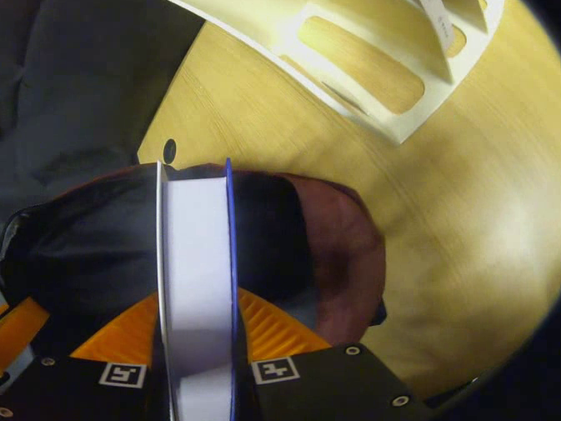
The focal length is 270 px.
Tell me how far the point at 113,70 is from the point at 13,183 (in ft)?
1.350

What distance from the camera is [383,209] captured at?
0.796ft

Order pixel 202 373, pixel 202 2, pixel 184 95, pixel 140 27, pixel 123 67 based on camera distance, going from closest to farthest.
pixel 202 373
pixel 202 2
pixel 140 27
pixel 123 67
pixel 184 95

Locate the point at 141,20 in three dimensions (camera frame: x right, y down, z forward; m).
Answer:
(-0.197, -0.354, 0.291)

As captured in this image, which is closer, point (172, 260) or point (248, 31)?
point (172, 260)

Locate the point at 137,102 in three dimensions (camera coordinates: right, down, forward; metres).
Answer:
(-0.285, -0.257, 0.456)

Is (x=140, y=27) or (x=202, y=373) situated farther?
(x=140, y=27)

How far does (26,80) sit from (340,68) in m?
0.468

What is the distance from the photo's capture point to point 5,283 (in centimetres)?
10.8

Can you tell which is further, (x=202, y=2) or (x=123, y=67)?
(x=123, y=67)

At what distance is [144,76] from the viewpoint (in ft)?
1.353

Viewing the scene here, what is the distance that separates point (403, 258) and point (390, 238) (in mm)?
25

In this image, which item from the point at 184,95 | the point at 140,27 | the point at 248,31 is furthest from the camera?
the point at 184,95

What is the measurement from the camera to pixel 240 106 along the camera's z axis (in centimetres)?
35.7

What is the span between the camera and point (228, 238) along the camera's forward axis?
0.125 meters

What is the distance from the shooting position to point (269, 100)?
1.056 feet

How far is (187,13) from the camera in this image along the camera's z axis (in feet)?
1.125

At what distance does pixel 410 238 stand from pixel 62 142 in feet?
2.042

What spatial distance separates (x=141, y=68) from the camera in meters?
0.389

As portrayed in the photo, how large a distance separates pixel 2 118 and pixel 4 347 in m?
0.469

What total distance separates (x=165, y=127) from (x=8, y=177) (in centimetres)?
41.5

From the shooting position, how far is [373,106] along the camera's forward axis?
23.3 centimetres

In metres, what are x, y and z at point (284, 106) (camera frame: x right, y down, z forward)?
(0.012, -0.141, 0.308)
